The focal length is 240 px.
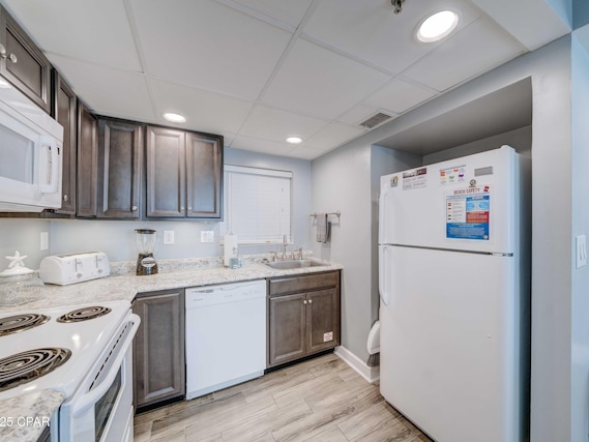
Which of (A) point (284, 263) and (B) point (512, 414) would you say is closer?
(B) point (512, 414)

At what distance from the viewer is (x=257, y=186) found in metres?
2.97

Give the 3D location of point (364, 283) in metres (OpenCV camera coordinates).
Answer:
(0.68, 0.60, 2.23)

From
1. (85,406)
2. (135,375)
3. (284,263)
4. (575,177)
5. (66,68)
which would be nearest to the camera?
(85,406)

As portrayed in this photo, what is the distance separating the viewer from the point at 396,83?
1.44 m

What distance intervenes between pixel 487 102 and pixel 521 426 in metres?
1.83

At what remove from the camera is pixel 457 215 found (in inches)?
52.1

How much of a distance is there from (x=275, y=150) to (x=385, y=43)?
1805mm

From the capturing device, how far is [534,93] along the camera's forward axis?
1136 mm

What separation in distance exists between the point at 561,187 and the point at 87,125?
2945 millimetres

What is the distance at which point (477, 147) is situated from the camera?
6.61 feet

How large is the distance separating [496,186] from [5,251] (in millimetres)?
2827

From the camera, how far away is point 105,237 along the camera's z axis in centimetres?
223

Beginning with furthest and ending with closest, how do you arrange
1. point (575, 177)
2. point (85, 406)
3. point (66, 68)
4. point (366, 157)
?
1. point (366, 157)
2. point (66, 68)
3. point (575, 177)
4. point (85, 406)

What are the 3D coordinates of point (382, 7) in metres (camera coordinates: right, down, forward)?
(0.36, -0.87, 0.95)

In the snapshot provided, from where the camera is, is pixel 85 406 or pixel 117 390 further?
pixel 117 390

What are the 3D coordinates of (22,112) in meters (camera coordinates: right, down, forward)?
(-1.08, -0.43, 1.01)

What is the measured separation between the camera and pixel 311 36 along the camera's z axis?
1.11 metres

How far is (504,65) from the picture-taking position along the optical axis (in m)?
1.24

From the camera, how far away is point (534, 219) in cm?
114

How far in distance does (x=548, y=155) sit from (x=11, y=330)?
2.50 meters

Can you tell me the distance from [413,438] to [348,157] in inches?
91.3

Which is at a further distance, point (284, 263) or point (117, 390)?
point (284, 263)
